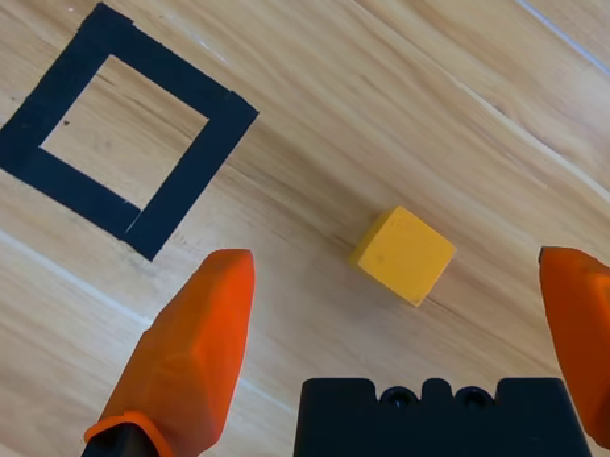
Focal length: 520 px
Can you estimate how wide the square @ [106, 34] actually is, in cm? A rough figure will do. Write numbers in words. Ten centimetres.
how far the yellow cube @ [401, 252] from the square @ [106, 34]
Give it in cm. A rough figure will do. Write numbers in words. Twenty centimetres.
